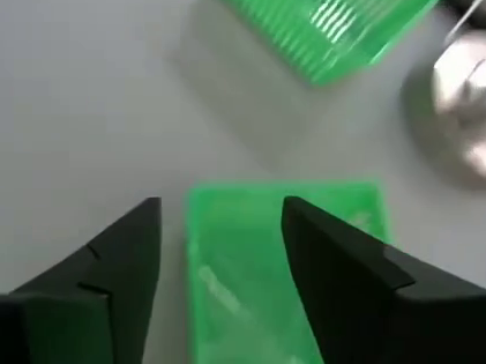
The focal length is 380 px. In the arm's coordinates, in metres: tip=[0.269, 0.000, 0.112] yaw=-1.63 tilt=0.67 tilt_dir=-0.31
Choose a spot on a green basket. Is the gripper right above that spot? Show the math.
Green basket: at (248, 317)
Spot straight below the gripper: (173, 244)
Gap right in the picture ≈ 0.047 m
Gap up in the picture ≈ -0.042 m
Picture right, in the arm's axes = (cos(yaw), sin(yaw)) = (cos(-1.63), sin(-1.63)) = (-0.059, -0.998)
Picture up, in the arm's axes = (-sin(yaw), cos(yaw)) = (0.998, -0.059)
Move = gap right × picture right + gap up × picture up = 0.047 × (-0.059, -0.998) + (-0.042) × (0.998, -0.059) = (-0.045, -0.044) m
Target = tip + move = (0.269, 0.000) + (-0.045, -0.044) = (0.224, -0.044) m
Length of the move = √((-0.045)² + (-0.044)²) = 0.063 m
Lined up (within 0.02 m)? 0.063 ≥ 0.02, so no
